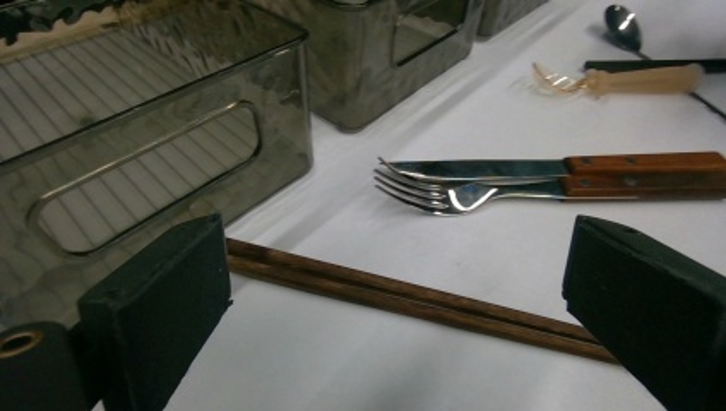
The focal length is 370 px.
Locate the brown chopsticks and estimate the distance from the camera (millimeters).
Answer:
(411, 300), 162 millimeters

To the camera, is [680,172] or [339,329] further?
[680,172]

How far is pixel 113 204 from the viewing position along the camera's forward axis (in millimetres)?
190

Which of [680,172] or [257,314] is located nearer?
[257,314]

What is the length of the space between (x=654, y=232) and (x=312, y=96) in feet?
0.679

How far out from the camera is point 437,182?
0.204m

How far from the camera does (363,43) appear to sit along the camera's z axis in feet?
0.629

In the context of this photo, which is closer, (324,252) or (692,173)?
(324,252)

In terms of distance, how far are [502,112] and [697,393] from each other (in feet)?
0.721

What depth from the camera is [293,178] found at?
0.666 ft

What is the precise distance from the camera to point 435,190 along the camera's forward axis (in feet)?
0.659

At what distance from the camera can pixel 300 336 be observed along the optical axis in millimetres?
153

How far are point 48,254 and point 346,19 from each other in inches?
6.07

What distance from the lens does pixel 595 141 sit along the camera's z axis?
0.787ft

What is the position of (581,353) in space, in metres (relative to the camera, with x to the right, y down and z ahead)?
(0.090, 0.061, 0.151)

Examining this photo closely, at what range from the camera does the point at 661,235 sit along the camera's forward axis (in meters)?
0.193

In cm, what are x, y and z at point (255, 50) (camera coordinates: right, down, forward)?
(-5.5, -8.0, 19.2)

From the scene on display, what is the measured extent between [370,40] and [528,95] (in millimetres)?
140
